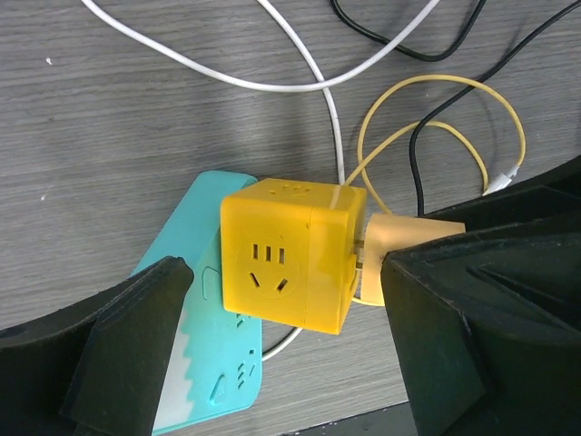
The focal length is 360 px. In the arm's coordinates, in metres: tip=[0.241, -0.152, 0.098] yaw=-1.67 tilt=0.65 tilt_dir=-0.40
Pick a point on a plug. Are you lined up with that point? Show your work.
Plug: at (291, 233)
Going straight down, the gripper lands at: (281, 260)
Error right in the picture ≈ 0.005 m
Error up in the picture ≈ 0.013 m
Picture right, in the arm's axes = (cos(yaw), sin(yaw)) = (cos(-1.67), sin(-1.67)) = (-0.099, -0.995)
Picture up, in the arm's axes = (-sin(yaw), cos(yaw)) = (0.995, -0.099)
Move = error right × picture right + error up × picture up = 0.005 × (-0.099, -0.995) + 0.013 × (0.995, -0.099) = (0.012, -0.006) m
Target = tip + move = (0.241, -0.152) + (0.012, -0.006) = (0.253, -0.158) m
Distance to move = √(0.012² + (-0.006)²) = 0.013 m
Lined up (within 0.02 m)? 0.013 < 0.02, so yes
